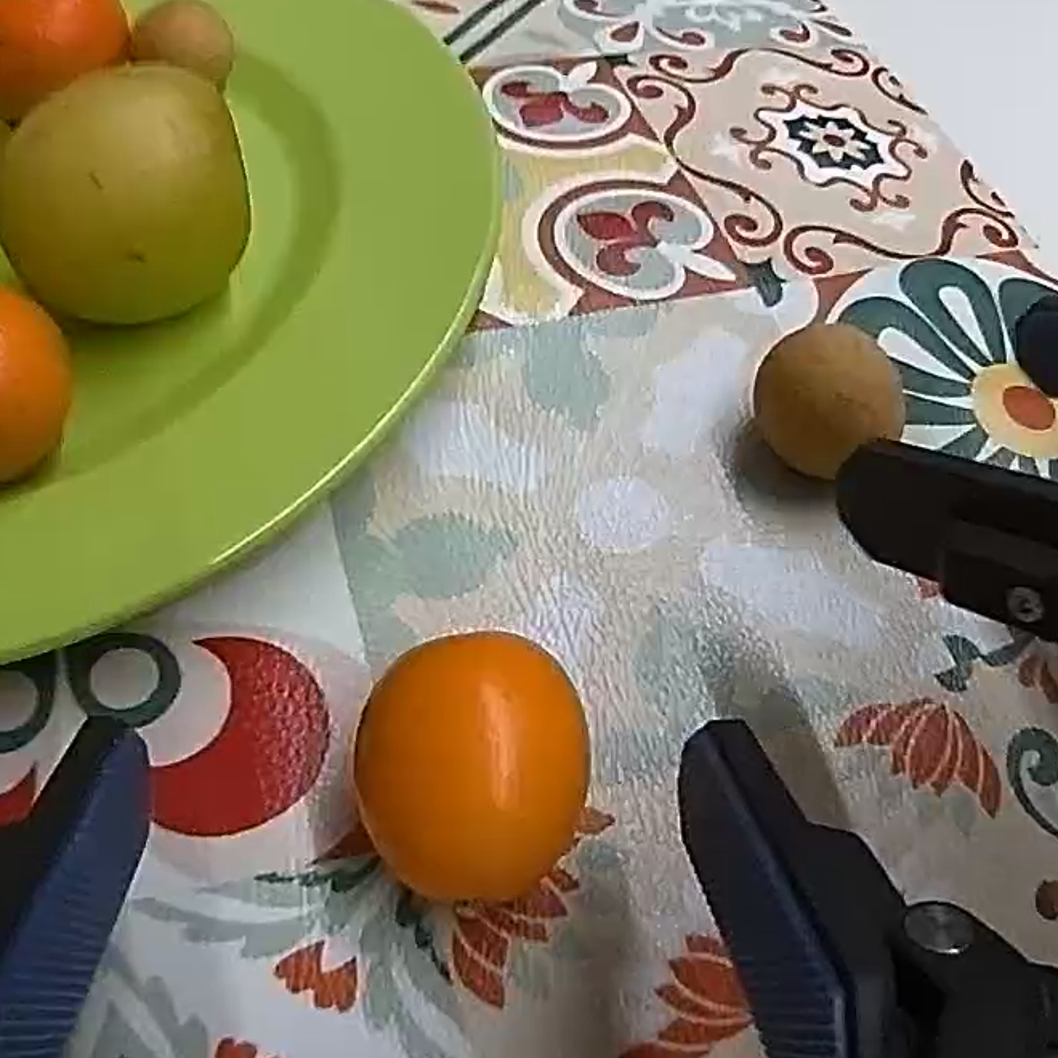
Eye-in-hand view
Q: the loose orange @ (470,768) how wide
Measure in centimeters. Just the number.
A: 3.1
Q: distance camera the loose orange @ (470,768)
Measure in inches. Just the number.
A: 4.7
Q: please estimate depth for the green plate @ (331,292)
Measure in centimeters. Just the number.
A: 17.9
